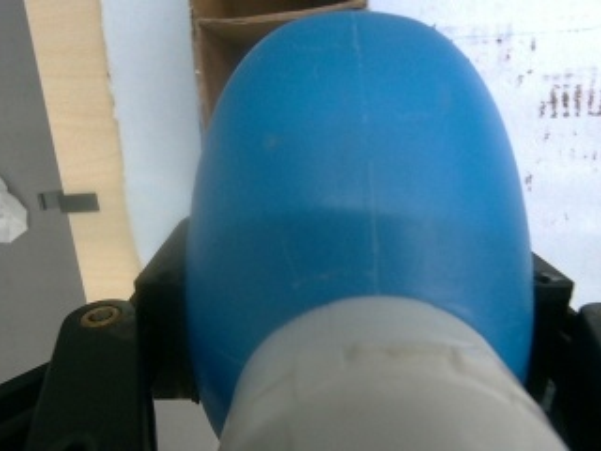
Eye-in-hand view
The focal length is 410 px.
Find the depth of the point at (436, 87). about 0.072 metres
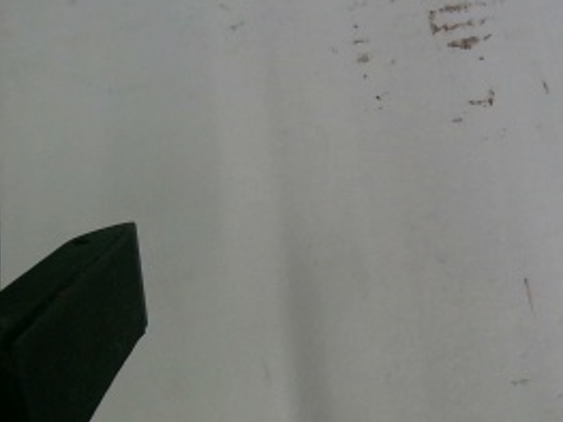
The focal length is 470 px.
Find the depth of the point at (358, 348). about 0.207 metres
